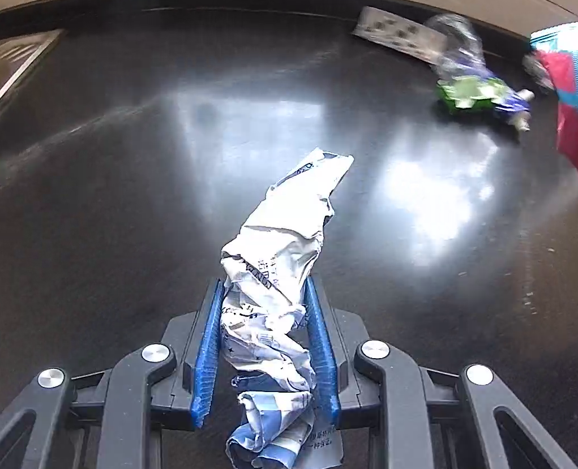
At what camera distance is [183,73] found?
0.322 m

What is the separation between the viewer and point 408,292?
0.738 ft

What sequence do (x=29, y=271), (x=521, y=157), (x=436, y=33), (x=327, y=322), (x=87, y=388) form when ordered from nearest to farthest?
(x=87, y=388) → (x=327, y=322) → (x=29, y=271) → (x=521, y=157) → (x=436, y=33)

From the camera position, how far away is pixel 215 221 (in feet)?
0.790

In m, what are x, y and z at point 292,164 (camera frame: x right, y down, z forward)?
(0.003, -0.054, 0.269)

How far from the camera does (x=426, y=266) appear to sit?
0.235 m

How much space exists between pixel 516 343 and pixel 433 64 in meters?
0.318

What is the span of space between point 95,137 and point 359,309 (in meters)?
0.264

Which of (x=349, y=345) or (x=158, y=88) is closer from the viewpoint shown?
(x=349, y=345)

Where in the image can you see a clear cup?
(458,40)

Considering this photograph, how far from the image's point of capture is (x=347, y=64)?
13.56 inches

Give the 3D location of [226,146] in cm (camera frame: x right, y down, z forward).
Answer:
(-5.1, -7.2, 27.5)

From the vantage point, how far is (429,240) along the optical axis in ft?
0.804

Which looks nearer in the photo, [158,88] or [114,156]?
[114,156]

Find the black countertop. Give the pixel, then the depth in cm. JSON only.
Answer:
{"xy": [90, 173], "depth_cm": 25.3}

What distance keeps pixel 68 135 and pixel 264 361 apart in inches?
11.64

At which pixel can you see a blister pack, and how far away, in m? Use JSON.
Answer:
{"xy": [395, 33], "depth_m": 0.376}

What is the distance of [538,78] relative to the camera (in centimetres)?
35.6

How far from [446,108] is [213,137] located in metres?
0.239

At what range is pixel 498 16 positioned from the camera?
0.358 metres
